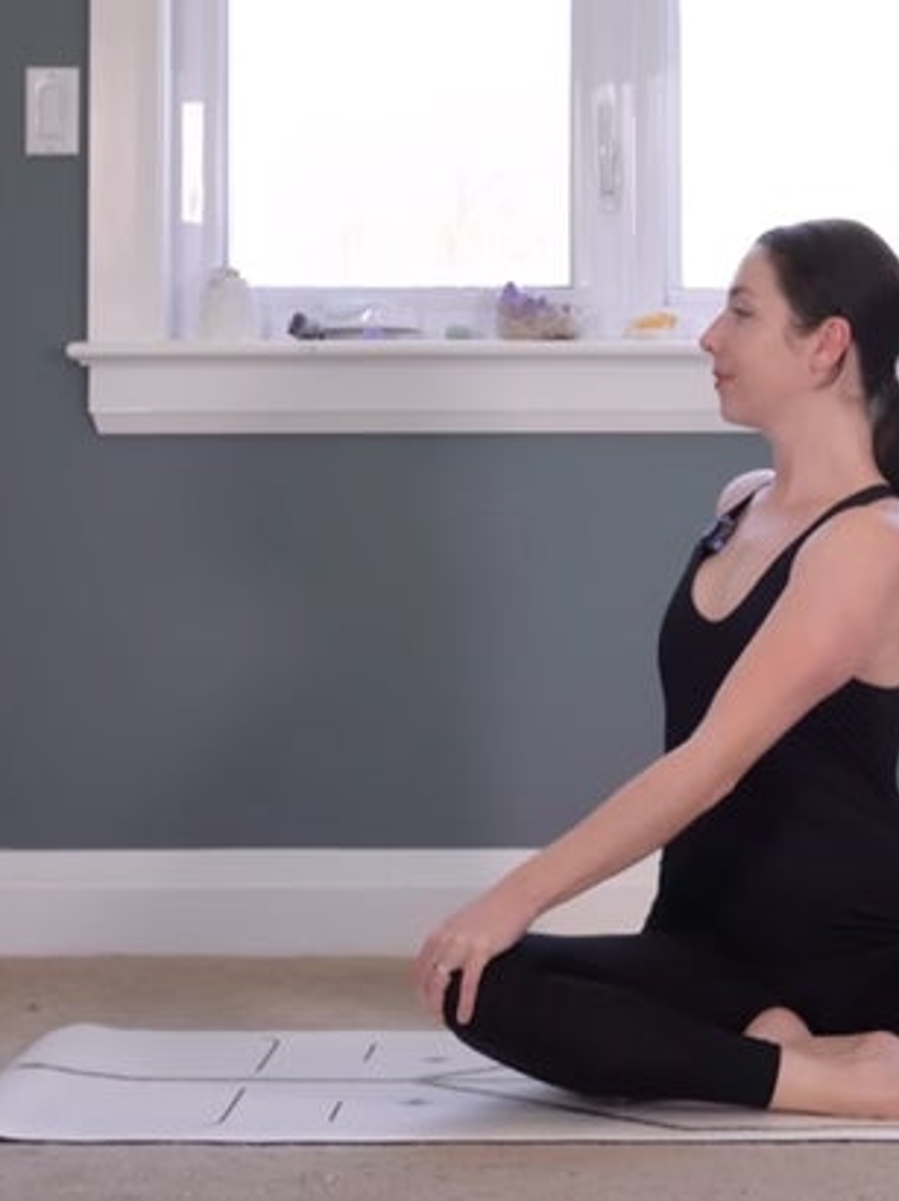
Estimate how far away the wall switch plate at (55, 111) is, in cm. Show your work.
Edges: (53, 66), (52, 156)
Real span ≈ 11.7 cm
Apparent span = √((53 - 52)² + (156 - 66)²) = 90 px
Focal length ≈ 2900 px
Depth = focal length · real span / apparent span = 2900 · 11.7 / 90 = 377.0 cm
